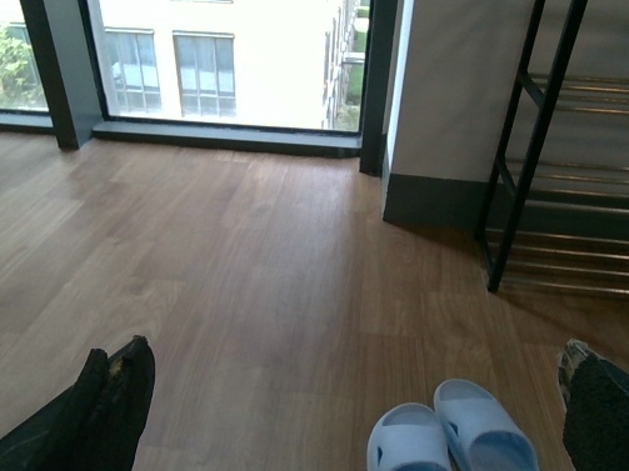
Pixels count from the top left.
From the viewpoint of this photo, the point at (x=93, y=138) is 1483 millimeters away.
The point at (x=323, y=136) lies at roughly 1480 millimeters from the camera.
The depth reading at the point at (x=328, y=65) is 1502 millimeters.
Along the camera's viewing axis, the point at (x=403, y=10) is 1022 millimeters out.
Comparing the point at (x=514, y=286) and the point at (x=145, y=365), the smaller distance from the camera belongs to the point at (x=145, y=365).
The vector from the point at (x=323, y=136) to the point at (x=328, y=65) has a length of 219 millimeters.
